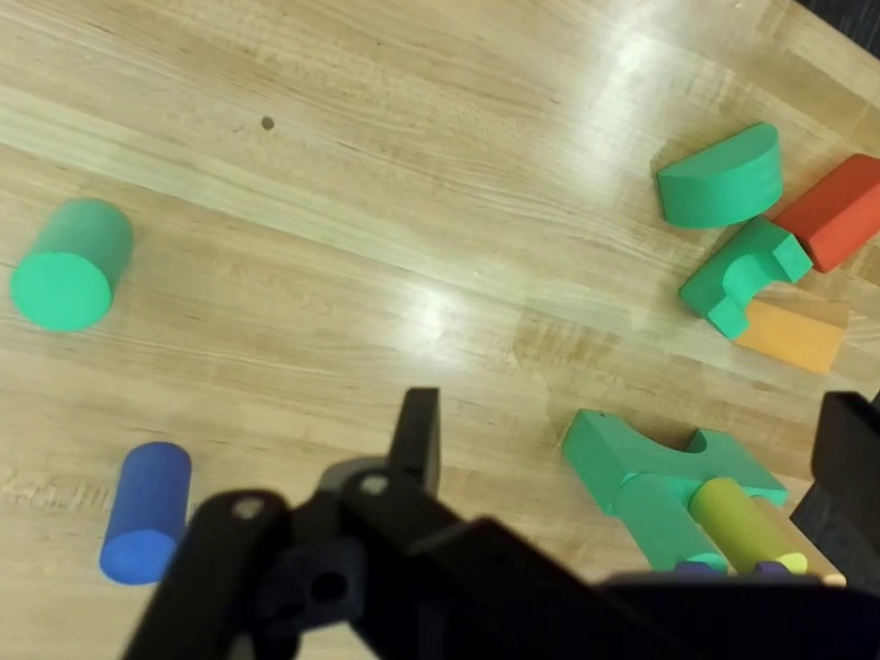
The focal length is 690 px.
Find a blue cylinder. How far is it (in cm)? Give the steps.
Position in the image: (146, 512)
Opposite edges: (131, 585), (166, 443)
Span in the image = sqrt((166 - 131)^2 + (585 - 443)^2) = 146 px
Physical span ≈ 8.3 cm
Distance = focal length * physical span / span in the image = 690 * 8.3 / 146 = 39.2 cm
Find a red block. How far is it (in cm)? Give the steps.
Position in the image: (846, 212)
Opposite edges: (823, 177), (872, 238)
Span in the image = sqrt((872 - 823)^2 + (238 - 177)^2) = 78 px
Physical span ≈ 5.2 cm
Distance = focal length * physical span / span in the image = 690 * 5.2 / 78 = 46.0 cm
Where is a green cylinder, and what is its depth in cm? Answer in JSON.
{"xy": [64, 282], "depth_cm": 28.5}
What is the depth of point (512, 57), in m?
0.375
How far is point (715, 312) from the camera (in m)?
0.456
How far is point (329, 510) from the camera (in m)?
0.113
